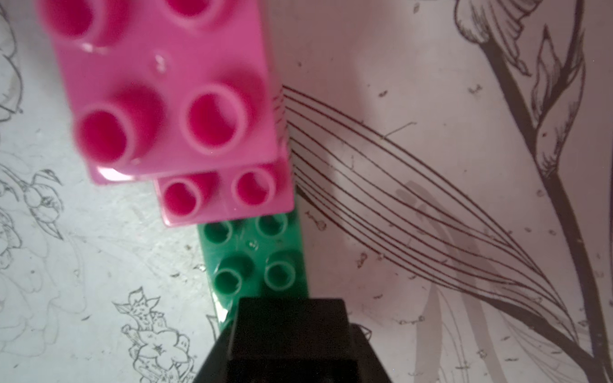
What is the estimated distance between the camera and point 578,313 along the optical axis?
0.13m

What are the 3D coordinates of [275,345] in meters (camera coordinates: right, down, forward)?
(-0.008, 0.037, 0.081)

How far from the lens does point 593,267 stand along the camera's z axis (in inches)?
4.91

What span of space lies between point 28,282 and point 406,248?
0.15 metres

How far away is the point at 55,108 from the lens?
9.9 cm

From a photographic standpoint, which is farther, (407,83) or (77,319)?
(77,319)

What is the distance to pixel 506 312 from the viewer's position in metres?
0.13

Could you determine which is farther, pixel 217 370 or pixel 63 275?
pixel 63 275

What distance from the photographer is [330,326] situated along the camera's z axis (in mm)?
87

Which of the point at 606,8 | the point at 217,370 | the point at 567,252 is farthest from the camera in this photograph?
the point at 567,252

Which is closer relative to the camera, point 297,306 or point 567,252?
point 297,306

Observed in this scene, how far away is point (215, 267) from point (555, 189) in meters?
0.12

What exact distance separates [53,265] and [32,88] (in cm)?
6.3

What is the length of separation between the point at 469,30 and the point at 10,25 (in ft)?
0.49

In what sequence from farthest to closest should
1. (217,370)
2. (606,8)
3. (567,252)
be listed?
1. (567,252)
2. (606,8)
3. (217,370)

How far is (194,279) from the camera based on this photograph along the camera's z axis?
0.12 meters

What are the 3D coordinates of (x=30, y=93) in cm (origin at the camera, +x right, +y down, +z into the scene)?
(-9.4, -3.1, 9.7)

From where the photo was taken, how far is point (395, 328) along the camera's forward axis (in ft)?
0.42

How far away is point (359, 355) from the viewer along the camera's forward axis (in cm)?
8.2

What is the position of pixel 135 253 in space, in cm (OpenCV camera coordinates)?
(-6.6, 2.2, 11.5)

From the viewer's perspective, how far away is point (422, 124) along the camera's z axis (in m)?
0.11

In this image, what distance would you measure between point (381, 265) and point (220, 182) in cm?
7.8
